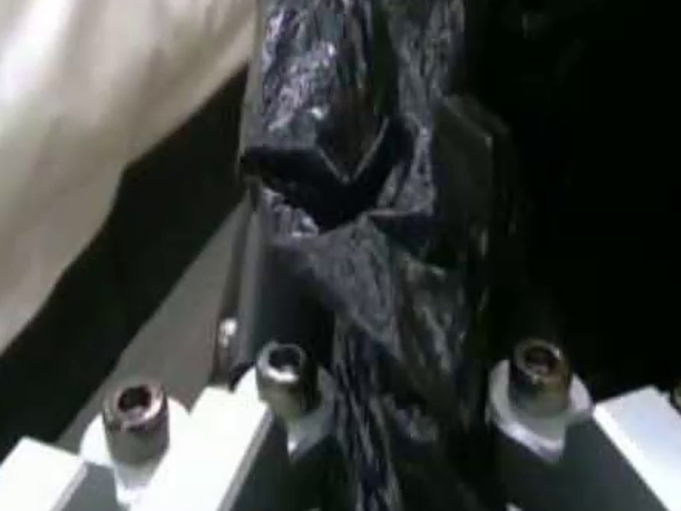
Prompt: Please tell me the depth of the spot at pixel (342, 216) as seen from the camera.
Response: 10.8 centimeters.

Prompt: Compared with the spot at pixel (408, 233), is the spot at pixel (20, 394) farther from the camera?
Response: Yes.

Prompt: Is the spot at pixel (400, 431) or is the spot at pixel (167, 127) the farther one from the camera?
Response: The spot at pixel (167, 127).

Prompt: What distance is the spot at pixel (396, 173) from the camera at?
Response: 10.8 centimeters.

Prompt: Give the 3D distance separating the spot at pixel (20, 394) and the spot at pixel (396, 379).
Response: 42.3 centimeters.

Prompt: Find the real distance, not the image one, between the spot at pixel (408, 233) and the spot at pixel (400, 431).
Response: 2.0 centimeters.

Prompt: Camera distance of the spot at pixel (396, 379)?
Response: 9.8 centimeters.

